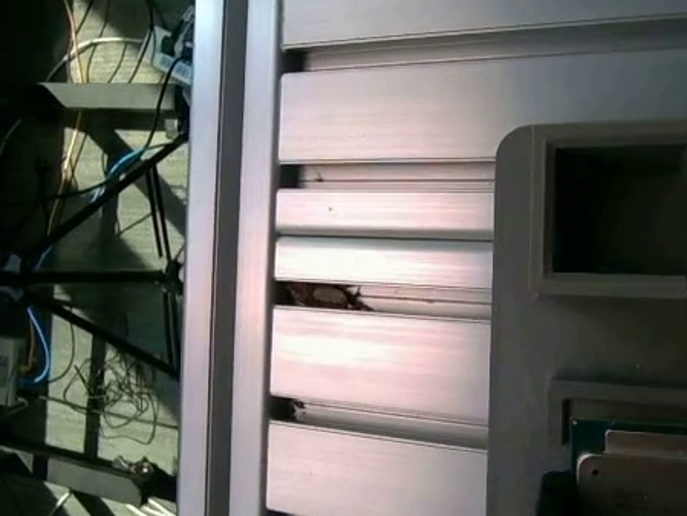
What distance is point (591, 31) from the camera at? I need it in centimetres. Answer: 17.9 cm.
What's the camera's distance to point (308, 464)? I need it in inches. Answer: 8.3 in.
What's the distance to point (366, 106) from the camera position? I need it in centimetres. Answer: 20.6 cm.
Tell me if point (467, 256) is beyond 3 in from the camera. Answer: Yes.
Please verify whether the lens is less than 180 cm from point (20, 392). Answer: Yes.
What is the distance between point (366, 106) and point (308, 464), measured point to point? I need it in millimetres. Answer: 125 mm.
